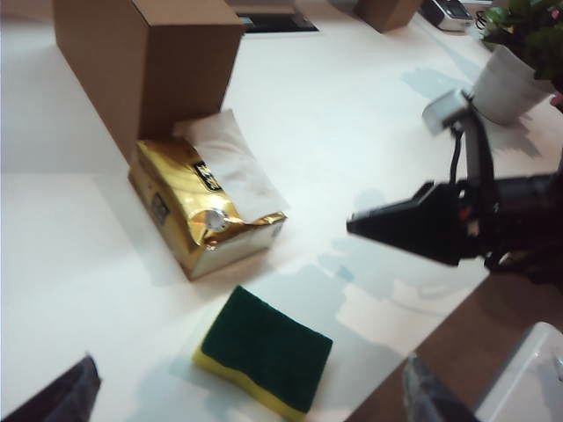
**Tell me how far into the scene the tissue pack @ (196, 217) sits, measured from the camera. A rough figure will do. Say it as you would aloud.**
three hundred fifty-two millimetres

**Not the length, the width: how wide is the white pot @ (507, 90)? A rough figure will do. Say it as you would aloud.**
one hundred twenty-seven millimetres

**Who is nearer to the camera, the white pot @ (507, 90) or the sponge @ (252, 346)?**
the sponge

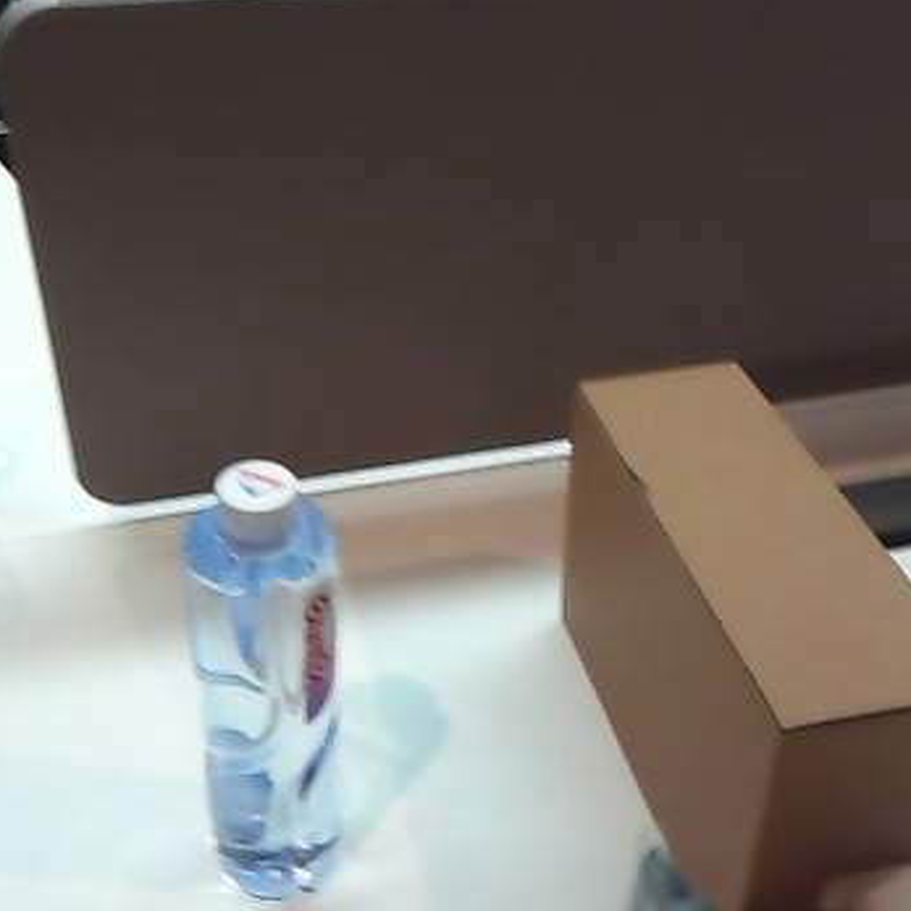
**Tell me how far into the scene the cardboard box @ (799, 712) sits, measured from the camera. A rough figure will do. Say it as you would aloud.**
four hundred fifty-one millimetres

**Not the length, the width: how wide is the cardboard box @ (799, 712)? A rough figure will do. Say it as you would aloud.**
two hundred forty-eight millimetres

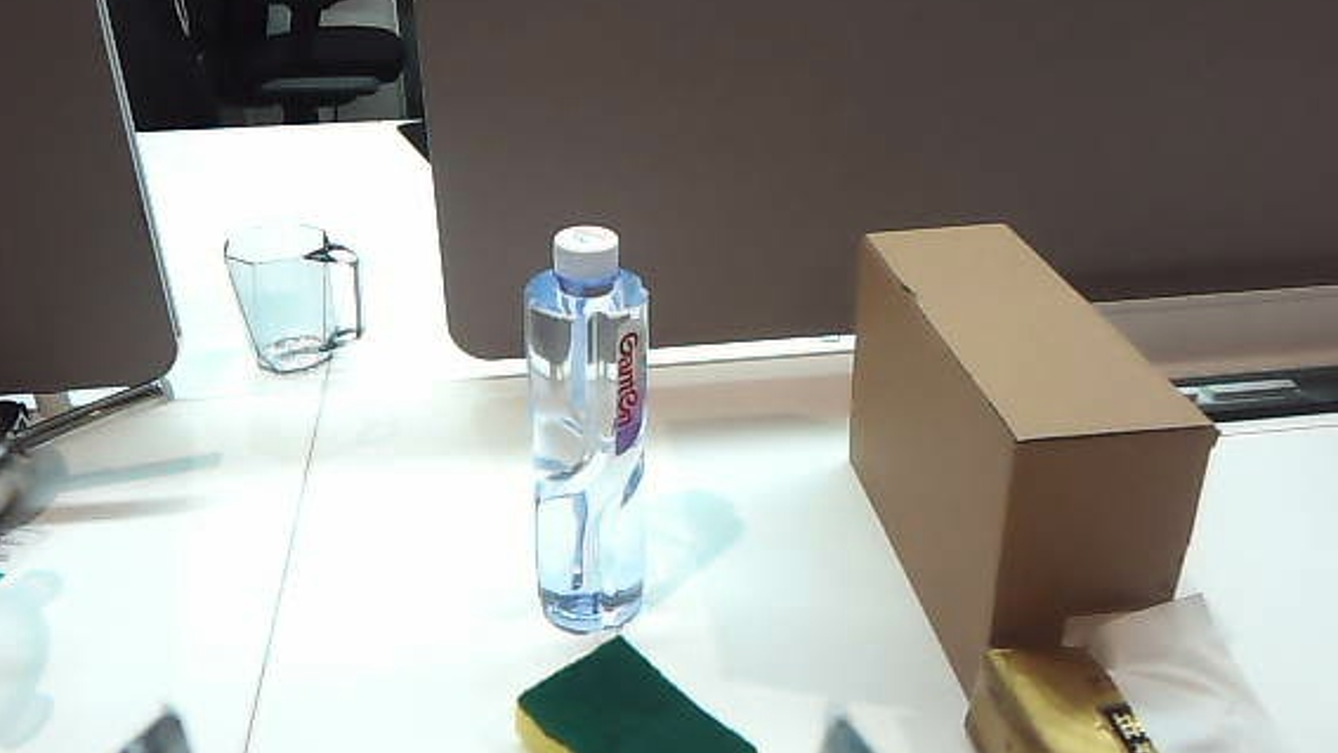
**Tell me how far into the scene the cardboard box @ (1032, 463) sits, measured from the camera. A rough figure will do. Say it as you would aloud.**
four hundred seventy-five millimetres

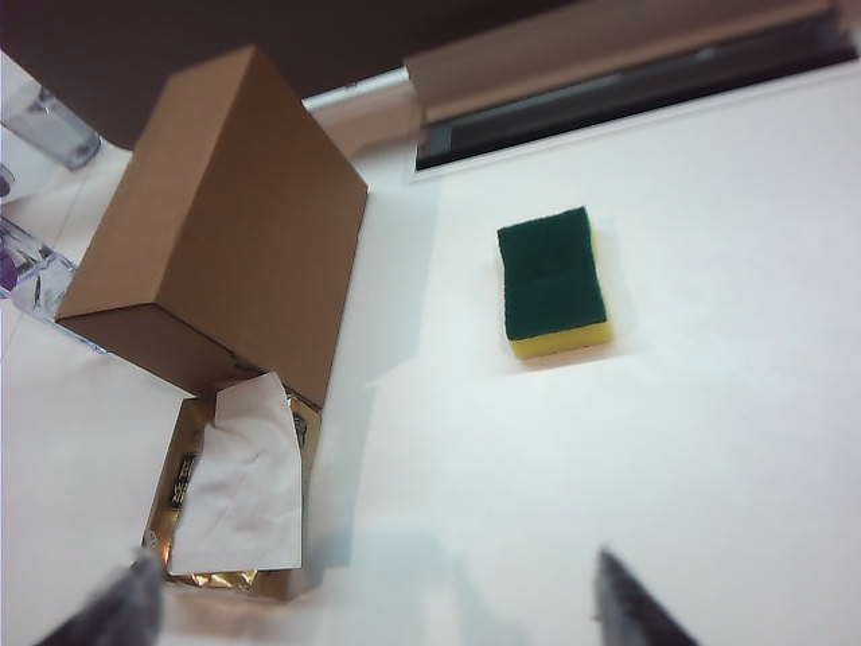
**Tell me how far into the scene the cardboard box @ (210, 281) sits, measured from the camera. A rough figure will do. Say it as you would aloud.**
three hundred ninety-five millimetres

